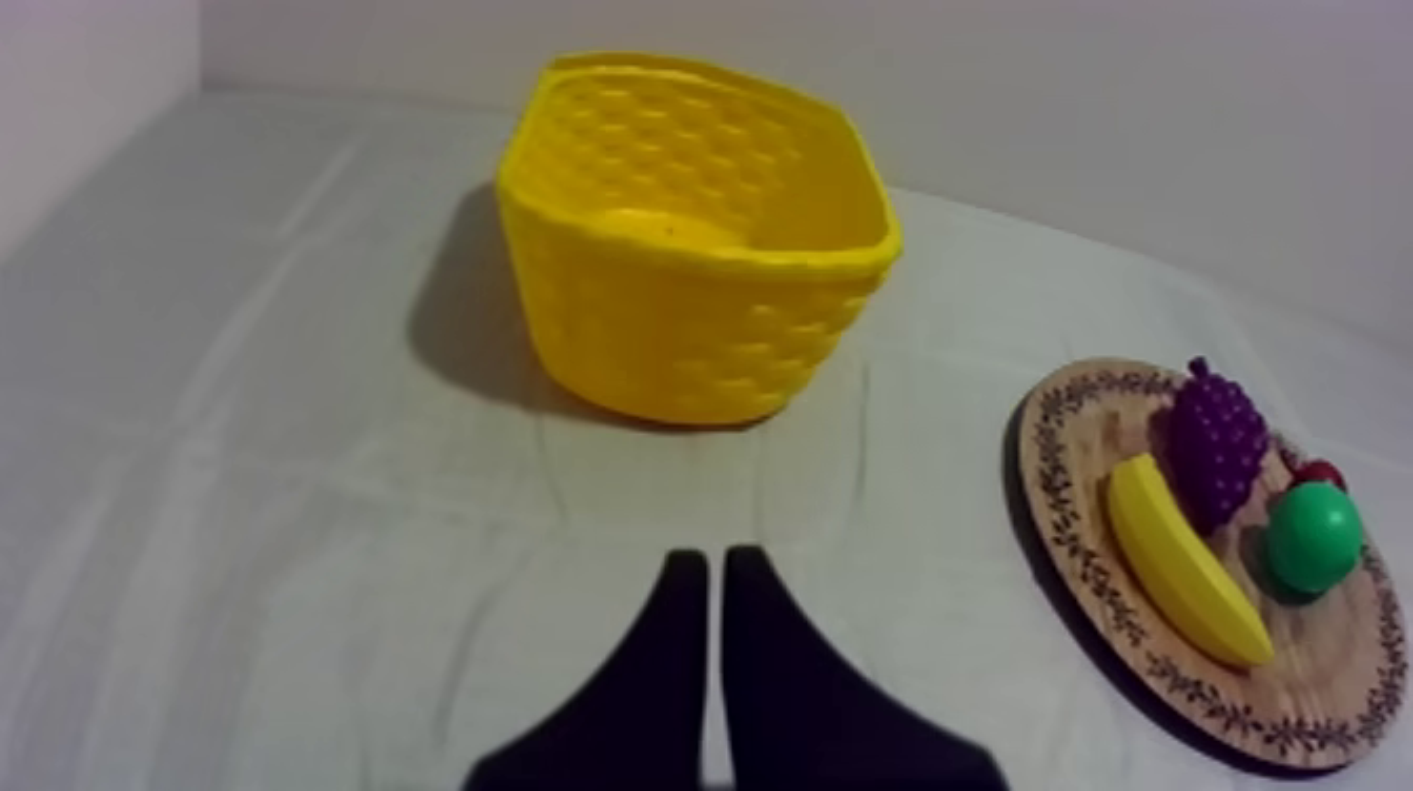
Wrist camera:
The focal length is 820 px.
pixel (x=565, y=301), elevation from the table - 2.7 inches
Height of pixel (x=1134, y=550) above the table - 0.7 inches
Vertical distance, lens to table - 11.1 inches
